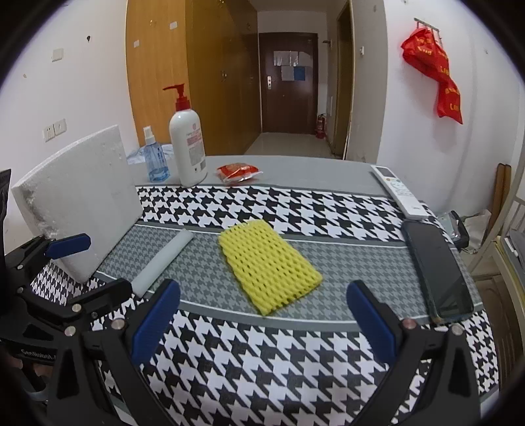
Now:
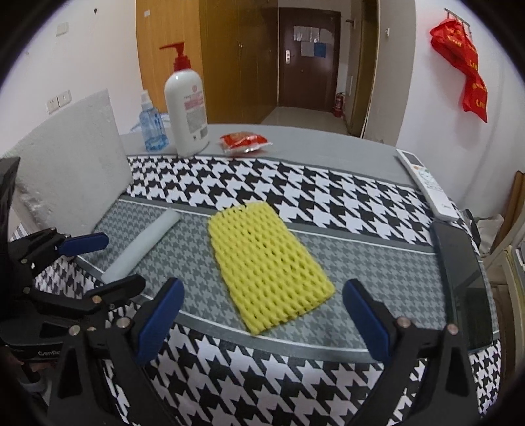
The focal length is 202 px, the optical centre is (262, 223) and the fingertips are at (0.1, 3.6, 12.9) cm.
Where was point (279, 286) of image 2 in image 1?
[280, 277]
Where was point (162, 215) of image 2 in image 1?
[176, 235]
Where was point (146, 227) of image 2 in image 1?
[164, 245]
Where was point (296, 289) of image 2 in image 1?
[292, 278]
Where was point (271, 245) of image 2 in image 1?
[271, 249]
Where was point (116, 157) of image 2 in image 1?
[127, 189]
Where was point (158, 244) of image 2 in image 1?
[177, 258]
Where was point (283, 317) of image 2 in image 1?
[284, 299]
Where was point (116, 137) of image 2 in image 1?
[127, 172]
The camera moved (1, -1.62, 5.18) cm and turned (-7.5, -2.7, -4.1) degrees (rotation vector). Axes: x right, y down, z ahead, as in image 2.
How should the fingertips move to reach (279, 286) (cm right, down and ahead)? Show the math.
Match in image 1: (280, 277)
Lens distortion: small
With the camera's turn undone = (280, 277) rotated by (7.5, 2.7, 4.1) degrees = (286, 251)
Shift in y = 251 - 286 = -35 px
Pixels from centre = 251 - 223 = 28 px
Depth = (focal length * move down - pixels from centre * move ahead) / shift = (202 * (-1.62) - 28 * 5.18) / (-35) = (-327.24 - 145.04) / (-35) = -472.28 / (-35) = 13.5 cm
Right of the camera ~ 1.2 cm
Down from the camera ~ 4.4 cm
From the fingertips = (right, down, depth) - fingertips = (1.2, 4.4, 13.5) - (0.1, 3.6, 12.9) = (1.1, 0.8, 0.6) cm
Between the fingers? yes
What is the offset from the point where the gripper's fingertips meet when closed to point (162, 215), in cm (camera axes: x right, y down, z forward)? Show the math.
Match in image 1: (176, 235)
Lens distortion: too large to triangulate
Depth by eye ~ 19.7 cm
Right of the camera ~ -10.8 cm
Down from the camera ~ -0.9 cm
From the fingertips = (right, down, depth) - fingertips = (-10.8, -0.9, 19.7) - (0.1, 3.6, 12.9) = (-10.9, -4.5, 6.8) cm
Between the fingers? no
